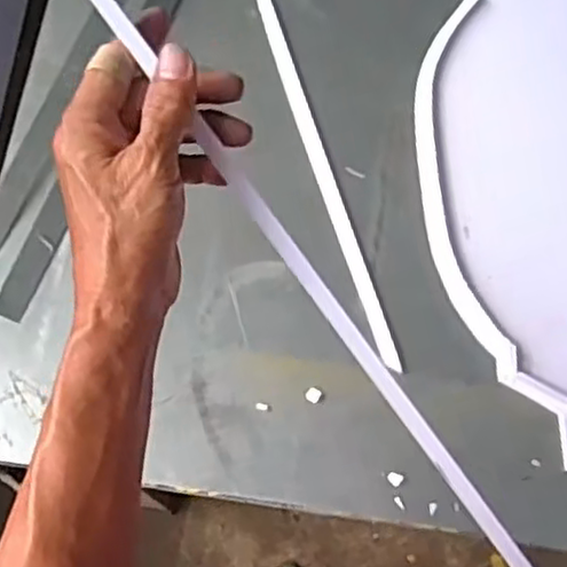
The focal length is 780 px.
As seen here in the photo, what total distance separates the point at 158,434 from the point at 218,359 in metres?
0.080

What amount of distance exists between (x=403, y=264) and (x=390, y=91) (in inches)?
6.86

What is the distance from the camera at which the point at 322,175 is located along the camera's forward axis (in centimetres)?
72.0

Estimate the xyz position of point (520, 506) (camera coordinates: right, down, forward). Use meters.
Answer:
(0.192, 0.183, 0.619)

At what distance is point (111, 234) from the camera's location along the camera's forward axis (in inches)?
14.48

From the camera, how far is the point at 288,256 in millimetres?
431

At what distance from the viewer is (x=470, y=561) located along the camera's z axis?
1.296 m

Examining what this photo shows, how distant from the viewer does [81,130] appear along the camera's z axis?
1.255 feet

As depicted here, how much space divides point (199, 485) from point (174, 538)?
2.497 ft

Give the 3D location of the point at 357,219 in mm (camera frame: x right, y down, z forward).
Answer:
(66, -53, 703)

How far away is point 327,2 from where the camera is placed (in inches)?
31.60

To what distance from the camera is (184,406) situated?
64.0 centimetres

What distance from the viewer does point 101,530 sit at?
35.7cm

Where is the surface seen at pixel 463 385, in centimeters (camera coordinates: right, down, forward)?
(15.0, 8.7, 64.8)

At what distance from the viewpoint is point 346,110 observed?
745mm
